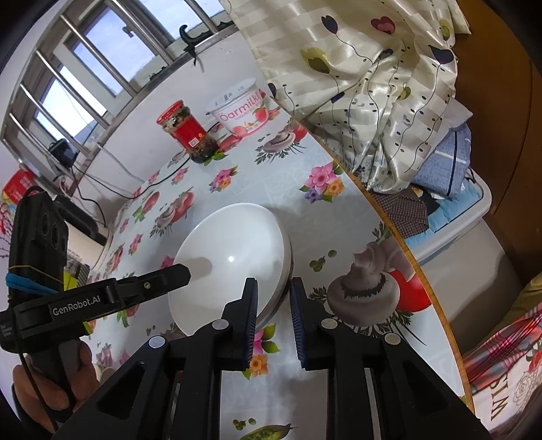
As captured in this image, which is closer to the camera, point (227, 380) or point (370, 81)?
point (227, 380)

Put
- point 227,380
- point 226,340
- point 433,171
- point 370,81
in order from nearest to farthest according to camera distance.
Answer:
point 226,340
point 227,380
point 370,81
point 433,171

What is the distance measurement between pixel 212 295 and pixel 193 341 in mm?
110

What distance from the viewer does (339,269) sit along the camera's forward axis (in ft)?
0.534

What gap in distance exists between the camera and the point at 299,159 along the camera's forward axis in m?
0.259

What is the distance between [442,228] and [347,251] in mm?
437

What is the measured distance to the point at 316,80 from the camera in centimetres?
35.9

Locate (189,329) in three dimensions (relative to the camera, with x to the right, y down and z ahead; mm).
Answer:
(-60, 74, 135)

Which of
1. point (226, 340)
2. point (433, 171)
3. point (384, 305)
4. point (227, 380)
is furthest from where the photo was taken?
point (433, 171)

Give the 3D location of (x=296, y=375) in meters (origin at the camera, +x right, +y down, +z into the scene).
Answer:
(0.020, 0.113, 0.133)

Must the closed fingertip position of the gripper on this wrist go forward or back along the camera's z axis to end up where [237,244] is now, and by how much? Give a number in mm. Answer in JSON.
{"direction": "forward", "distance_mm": 52}

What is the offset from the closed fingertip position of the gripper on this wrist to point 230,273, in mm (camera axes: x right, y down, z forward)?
(-38, 3, 55)

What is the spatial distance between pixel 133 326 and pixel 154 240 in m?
0.159

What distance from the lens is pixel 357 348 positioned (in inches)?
2.45

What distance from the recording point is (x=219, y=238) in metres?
0.185

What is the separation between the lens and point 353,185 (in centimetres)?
19.0

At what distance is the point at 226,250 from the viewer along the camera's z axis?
7.31 inches

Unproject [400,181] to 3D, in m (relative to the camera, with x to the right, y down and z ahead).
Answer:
(0.259, -0.098, 0.349)

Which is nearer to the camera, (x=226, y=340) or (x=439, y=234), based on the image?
(x=226, y=340)

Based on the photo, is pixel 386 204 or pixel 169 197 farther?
pixel 386 204

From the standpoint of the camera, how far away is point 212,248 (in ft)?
0.611

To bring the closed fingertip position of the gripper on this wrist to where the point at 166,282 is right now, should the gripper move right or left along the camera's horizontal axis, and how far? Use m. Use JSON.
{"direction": "left", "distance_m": 0.079}

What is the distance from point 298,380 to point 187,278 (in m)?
0.120

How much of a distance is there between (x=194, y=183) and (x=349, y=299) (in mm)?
339

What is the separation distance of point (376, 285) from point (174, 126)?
1.293 ft

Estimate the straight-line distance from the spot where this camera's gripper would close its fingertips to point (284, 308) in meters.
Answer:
0.051

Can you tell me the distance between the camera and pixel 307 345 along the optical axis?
0.071m
